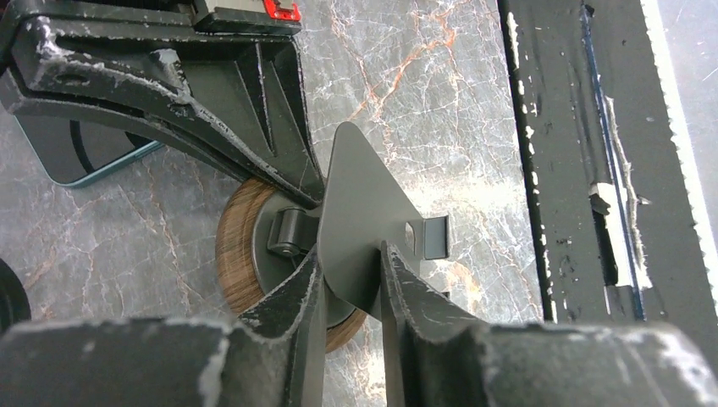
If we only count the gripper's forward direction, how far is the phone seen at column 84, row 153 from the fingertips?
75 millimeters along the approach axis.

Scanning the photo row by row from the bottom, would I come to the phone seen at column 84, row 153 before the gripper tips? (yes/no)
No.

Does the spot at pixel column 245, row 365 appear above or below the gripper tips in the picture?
The spot at pixel column 245, row 365 appears below the gripper tips in the picture.

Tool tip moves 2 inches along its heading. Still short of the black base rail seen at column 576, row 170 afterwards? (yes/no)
Yes.

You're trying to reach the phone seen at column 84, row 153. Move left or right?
Pretty sure it's left.

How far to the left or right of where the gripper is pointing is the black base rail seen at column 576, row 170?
Estimate: 148 millimeters to the right.

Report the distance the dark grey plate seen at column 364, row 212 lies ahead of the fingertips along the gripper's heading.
About 6 millimeters, forward only.

